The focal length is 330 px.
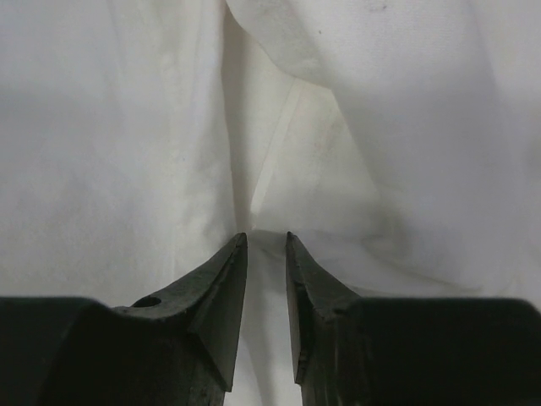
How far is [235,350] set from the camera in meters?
0.121

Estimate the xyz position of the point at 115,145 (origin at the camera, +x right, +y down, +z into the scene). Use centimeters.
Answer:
(-7.7, -2.6, 15.7)

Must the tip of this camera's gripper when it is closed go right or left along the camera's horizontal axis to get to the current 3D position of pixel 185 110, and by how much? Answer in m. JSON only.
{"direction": "left", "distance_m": 0.033}

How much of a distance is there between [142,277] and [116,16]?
12.2 cm

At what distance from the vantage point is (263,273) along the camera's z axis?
0.151 meters

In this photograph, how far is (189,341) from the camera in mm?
63

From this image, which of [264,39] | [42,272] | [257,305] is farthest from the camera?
[42,272]

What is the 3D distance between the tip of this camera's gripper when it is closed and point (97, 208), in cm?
8.7

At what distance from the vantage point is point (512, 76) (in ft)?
0.414

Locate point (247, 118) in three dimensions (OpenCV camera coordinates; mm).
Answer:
(-13, -35, 143)

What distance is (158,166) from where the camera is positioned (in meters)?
0.149

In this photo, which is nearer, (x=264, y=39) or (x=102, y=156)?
(x=264, y=39)

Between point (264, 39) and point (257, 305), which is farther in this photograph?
point (257, 305)

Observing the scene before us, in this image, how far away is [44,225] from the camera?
177 millimetres

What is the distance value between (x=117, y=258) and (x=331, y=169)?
0.115 meters

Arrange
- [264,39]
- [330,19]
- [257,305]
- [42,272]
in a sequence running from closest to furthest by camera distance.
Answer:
[330,19] → [264,39] → [257,305] → [42,272]

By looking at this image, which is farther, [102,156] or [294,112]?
[102,156]

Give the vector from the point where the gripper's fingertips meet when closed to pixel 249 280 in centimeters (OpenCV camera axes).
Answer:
(-0.7, 1.8, 0.3)

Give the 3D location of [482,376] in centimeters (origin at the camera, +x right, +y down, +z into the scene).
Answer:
(1.8, 1.6, 2.9)

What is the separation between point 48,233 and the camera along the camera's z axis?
177 mm

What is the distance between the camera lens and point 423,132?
0.105 m

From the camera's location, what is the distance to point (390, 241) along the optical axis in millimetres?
128

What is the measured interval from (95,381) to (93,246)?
15.2 centimetres

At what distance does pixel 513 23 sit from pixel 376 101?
0.069m

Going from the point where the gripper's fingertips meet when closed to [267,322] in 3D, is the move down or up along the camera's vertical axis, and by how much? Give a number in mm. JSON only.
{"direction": "down", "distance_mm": 38}

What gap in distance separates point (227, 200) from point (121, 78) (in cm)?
7.5
